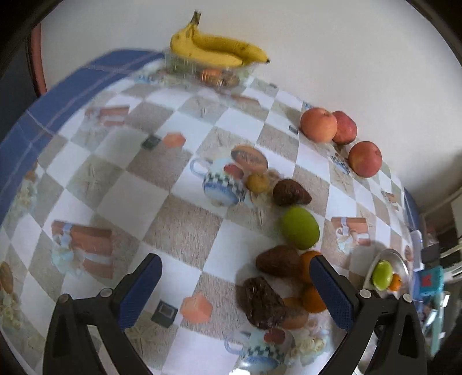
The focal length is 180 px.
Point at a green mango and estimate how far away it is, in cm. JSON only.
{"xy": [300, 227], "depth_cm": 17.5}
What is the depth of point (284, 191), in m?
0.193
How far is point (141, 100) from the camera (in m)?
0.229
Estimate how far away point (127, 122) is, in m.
0.205
